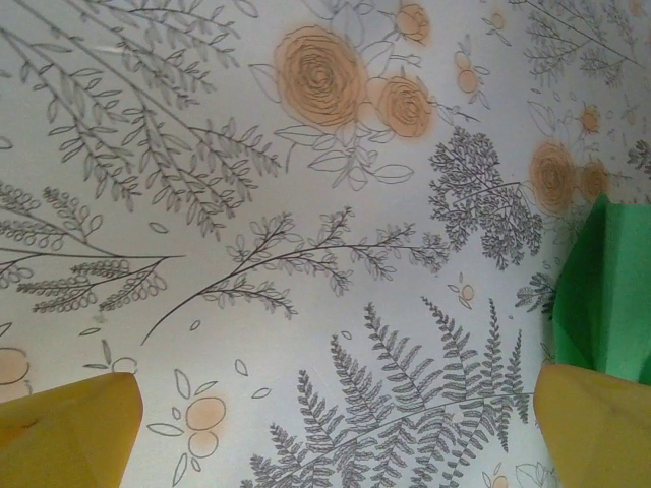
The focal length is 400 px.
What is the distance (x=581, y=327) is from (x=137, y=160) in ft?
0.732

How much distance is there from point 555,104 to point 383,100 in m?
0.122

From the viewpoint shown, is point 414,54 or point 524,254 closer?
point 414,54

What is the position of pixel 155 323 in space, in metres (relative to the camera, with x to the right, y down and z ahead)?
(-0.055, 0.025, 0.125)

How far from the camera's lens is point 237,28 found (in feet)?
0.457

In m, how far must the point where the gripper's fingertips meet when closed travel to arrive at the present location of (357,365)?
0.068

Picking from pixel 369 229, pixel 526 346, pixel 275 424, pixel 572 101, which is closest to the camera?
pixel 275 424

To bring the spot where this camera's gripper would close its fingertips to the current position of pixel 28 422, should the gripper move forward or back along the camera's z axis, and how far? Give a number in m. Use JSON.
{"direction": "back", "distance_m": 0.022}

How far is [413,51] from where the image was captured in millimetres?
176

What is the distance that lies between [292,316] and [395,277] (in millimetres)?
49

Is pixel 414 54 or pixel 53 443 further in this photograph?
pixel 414 54

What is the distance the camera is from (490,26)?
20.0 cm

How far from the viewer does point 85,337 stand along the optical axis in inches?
4.57

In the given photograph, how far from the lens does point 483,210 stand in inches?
7.66

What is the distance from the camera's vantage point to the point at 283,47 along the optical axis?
0.483ft

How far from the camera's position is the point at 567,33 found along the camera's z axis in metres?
0.231

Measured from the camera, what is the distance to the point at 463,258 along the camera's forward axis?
0.615 ft

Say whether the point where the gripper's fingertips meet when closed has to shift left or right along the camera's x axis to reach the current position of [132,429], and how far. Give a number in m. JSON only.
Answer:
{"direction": "left", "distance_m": 0.048}

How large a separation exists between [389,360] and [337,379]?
2.5 centimetres

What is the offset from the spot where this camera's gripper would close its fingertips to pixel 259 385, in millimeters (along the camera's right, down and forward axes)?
(-26, 16, 46)

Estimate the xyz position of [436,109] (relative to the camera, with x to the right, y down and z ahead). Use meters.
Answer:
(0.050, -0.062, 0.182)

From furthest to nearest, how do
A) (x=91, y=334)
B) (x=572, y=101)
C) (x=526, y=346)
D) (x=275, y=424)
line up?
(x=572, y=101) > (x=526, y=346) > (x=275, y=424) > (x=91, y=334)

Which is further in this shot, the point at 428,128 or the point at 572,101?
the point at 572,101

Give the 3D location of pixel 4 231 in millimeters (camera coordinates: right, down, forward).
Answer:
(-89, -4, 108)

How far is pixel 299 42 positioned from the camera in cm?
15.0

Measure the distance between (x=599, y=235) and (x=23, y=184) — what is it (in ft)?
0.860

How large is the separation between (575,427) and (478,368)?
0.116 metres
